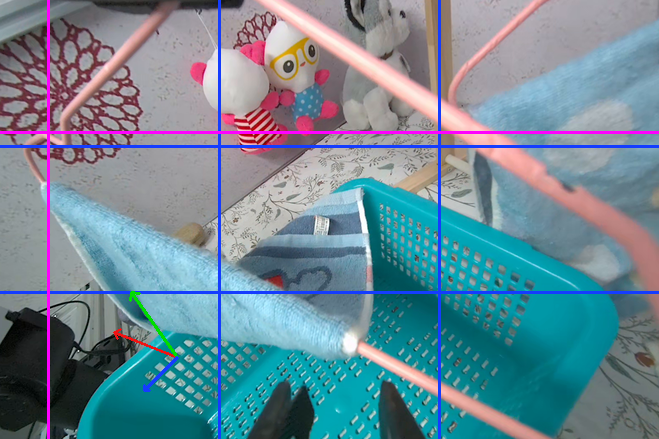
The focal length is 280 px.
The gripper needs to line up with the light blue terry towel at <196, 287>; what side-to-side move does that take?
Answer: 9.4 cm to the left
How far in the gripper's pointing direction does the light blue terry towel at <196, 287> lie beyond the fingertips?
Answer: 9.0 cm
